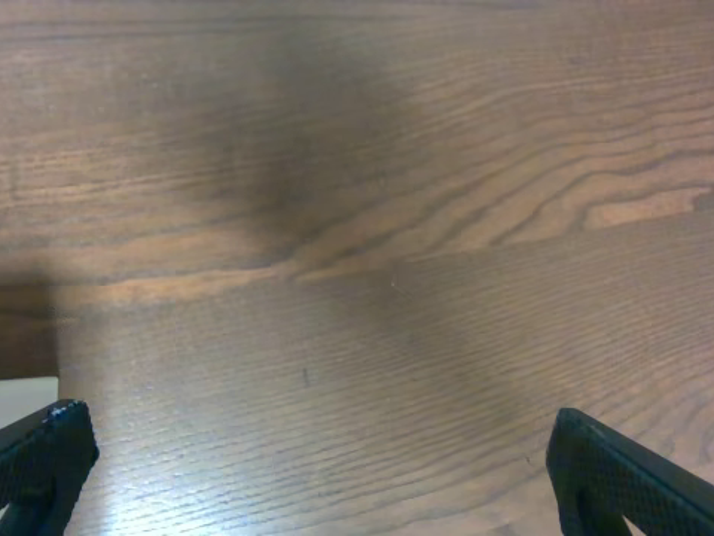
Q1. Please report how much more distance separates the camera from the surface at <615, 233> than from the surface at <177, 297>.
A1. 3.5 in

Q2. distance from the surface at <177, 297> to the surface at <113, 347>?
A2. 1.9 in

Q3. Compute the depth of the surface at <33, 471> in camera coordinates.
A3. 2.9 in

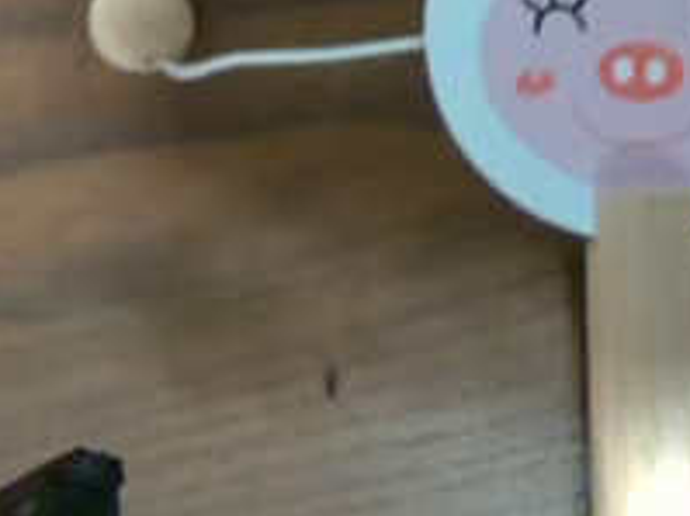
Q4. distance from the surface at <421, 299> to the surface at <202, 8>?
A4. 1.8 in

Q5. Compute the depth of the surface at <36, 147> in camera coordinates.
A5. 6.2 in

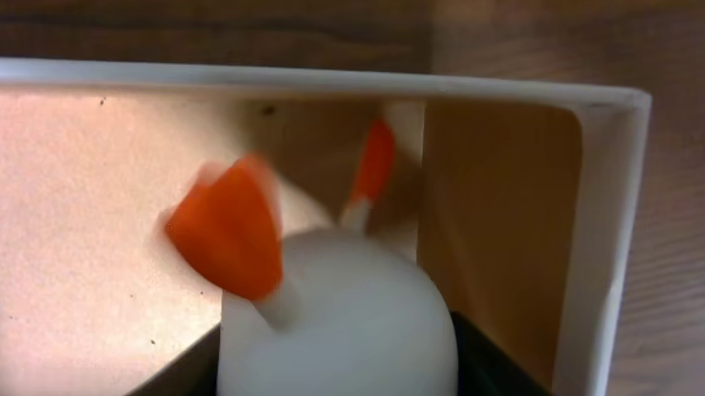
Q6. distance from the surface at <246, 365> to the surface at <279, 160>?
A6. 3.9 in

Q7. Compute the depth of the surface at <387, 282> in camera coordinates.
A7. 3.0 in

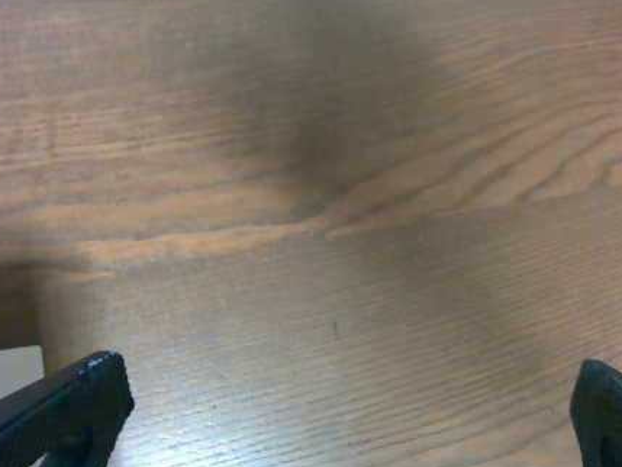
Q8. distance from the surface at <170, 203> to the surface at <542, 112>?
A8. 11.3 in

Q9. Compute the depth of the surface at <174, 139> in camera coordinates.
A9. 12.8 in

